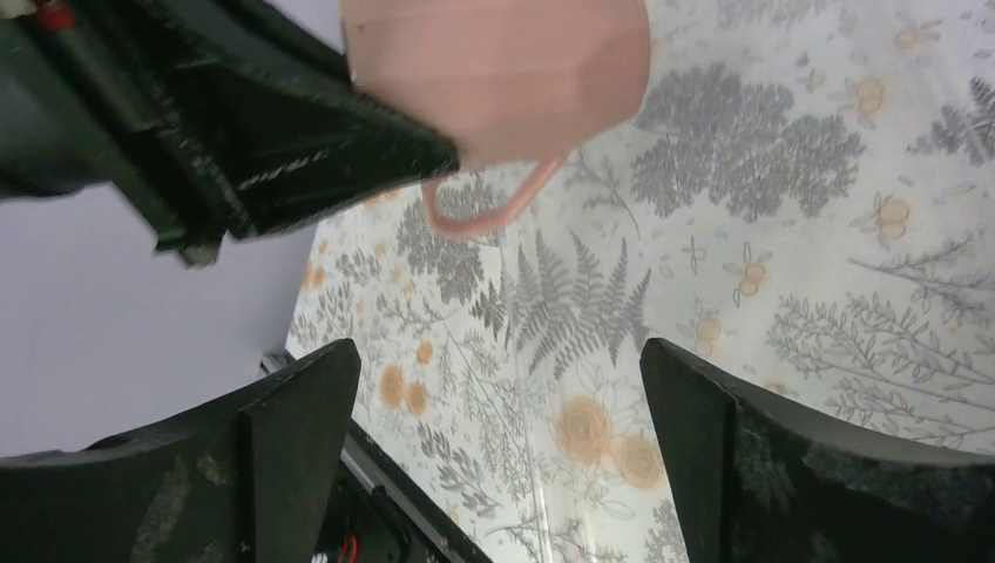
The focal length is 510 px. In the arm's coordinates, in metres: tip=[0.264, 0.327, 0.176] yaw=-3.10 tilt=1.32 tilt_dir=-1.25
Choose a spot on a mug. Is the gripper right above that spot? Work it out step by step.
Mug: pixel (516, 73)
Going straight down, the gripper lands at: (733, 392)
Error right in the picture ~ 0.008 m, ignoring height (the point only appears left of the landing spot because of the viewpoint)
Error up in the picture ~ 0.096 m
Picture right, in the arm's axes = (cos(yaw), sin(yaw)) = (cos(-3.10), sin(-3.10)) = (-0.999, -0.042)
Picture up, in the arm's axes = (-sin(yaw), cos(yaw)) = (0.042, -0.999)
Move = error right * picture right + error up * picture up = 0.008 * (-0.999, -0.042) + 0.096 * (0.042, -0.999) = (-0.004, -0.096) m
Goal = tip + move = (0.264, 0.327) + (-0.004, -0.096) = (0.260, 0.231) m
Length of the move = sqrt((-0.004)**2 + (-0.096)**2) = 0.096 m
Lined up (within 0.02 m)? 0.096 >= 0.02, so no
